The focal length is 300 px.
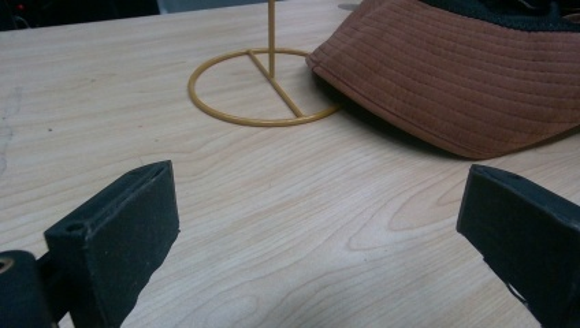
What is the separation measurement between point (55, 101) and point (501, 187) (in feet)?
1.080

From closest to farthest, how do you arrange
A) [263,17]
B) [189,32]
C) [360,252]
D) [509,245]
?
[509,245] → [360,252] → [189,32] → [263,17]

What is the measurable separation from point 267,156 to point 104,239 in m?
0.157

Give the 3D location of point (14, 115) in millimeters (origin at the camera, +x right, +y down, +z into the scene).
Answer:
(-229, -41, 245)

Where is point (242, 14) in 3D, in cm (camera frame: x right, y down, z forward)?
(-7.5, -23.9, 47.1)

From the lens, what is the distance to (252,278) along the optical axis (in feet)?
0.475

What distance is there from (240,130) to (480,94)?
17.6cm

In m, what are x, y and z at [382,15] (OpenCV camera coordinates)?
(0.077, -0.125, 0.247)

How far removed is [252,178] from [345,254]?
7.8 cm

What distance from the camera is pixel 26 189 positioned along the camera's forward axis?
184 millimetres

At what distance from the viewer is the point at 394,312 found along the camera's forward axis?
13.4cm

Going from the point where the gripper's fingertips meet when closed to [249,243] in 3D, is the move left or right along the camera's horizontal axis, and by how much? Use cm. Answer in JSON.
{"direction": "left", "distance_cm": 3.1}

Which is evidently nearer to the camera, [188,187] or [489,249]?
[489,249]

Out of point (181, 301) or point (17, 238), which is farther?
point (17, 238)

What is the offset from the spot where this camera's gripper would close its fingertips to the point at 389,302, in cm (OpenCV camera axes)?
(3.6, 5.7, 2.4)

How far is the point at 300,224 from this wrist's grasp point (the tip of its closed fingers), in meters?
0.062

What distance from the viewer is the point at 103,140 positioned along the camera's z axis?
0.732 ft

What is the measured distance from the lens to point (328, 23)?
44.8 cm

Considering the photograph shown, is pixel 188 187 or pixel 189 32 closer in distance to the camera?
pixel 188 187

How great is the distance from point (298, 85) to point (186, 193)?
162mm

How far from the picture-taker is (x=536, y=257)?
68 mm

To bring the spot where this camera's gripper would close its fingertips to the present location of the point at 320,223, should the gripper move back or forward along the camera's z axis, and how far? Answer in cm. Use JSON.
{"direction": "forward", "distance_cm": 5.7}

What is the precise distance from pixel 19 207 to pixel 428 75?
0.277 m

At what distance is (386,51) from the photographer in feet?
0.751

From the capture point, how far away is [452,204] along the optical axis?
7.24 inches

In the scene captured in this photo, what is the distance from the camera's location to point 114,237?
0.205 feet

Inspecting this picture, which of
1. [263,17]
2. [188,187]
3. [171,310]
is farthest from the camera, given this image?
[263,17]
